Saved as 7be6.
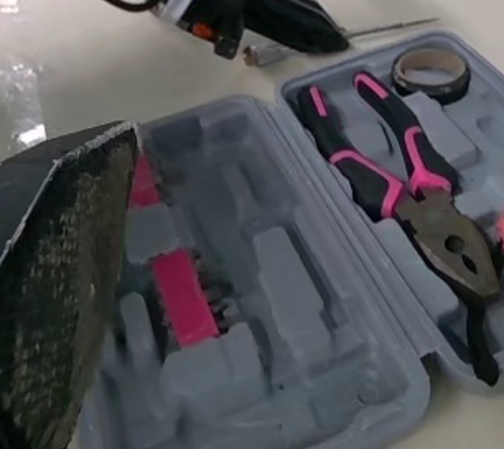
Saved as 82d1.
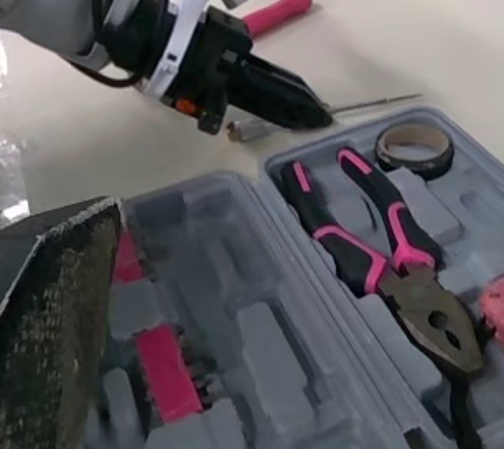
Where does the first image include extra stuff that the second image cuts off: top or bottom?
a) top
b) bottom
b) bottom
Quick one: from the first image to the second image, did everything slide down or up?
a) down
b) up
a) down
